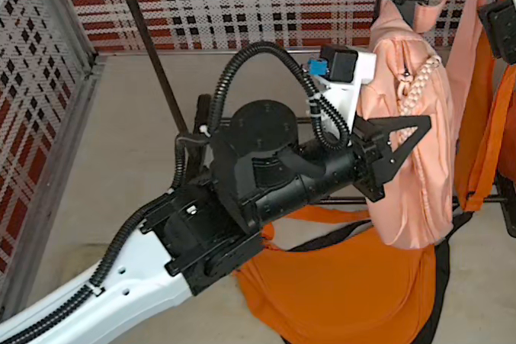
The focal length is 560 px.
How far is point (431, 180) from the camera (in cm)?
59.9
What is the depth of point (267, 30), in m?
1.265
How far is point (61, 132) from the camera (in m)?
1.168
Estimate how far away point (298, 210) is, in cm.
52.5
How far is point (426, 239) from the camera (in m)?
0.672
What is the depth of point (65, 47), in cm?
120.1
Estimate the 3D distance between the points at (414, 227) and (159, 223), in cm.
32.2
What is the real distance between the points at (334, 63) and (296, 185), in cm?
11.7
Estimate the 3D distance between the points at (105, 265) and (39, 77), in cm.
77.8
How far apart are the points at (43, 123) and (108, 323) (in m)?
0.794
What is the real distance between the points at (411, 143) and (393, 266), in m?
0.366
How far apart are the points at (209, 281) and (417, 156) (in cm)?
24.7
